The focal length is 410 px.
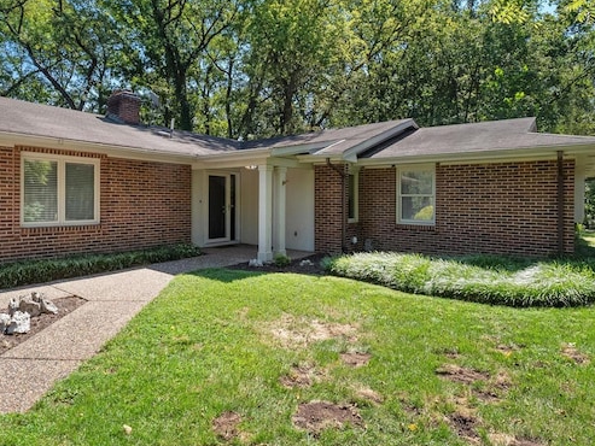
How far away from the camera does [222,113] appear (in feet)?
87.1

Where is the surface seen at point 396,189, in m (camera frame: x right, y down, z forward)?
(2.54, -0.86, 10.74)

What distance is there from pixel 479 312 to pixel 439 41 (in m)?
20.5

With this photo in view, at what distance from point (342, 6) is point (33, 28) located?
16.3m

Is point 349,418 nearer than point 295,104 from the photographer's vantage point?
Yes

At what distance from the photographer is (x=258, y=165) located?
9.40 metres

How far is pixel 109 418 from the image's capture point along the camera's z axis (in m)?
3.04

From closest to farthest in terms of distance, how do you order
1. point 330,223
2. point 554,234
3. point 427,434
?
point 427,434 → point 554,234 → point 330,223

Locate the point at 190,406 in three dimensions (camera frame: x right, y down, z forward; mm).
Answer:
(-837, 1428, 3242)

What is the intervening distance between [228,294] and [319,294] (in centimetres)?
141

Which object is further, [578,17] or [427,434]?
[578,17]

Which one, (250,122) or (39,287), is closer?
(39,287)

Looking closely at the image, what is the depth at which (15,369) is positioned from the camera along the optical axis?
387 centimetres

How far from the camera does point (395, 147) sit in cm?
1100

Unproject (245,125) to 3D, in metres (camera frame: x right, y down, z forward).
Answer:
(-3.14, -5.85, 24.70)

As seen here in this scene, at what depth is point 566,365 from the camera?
13.5 feet

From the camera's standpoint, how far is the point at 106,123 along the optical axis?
448 inches

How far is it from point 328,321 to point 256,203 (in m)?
7.70

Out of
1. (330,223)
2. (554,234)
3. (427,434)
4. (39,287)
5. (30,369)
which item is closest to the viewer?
(427,434)

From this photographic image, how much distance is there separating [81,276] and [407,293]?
6.04 m

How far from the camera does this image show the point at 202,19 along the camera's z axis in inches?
881

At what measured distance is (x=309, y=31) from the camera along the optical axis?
19.1 metres

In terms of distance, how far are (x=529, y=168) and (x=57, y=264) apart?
31.7 feet
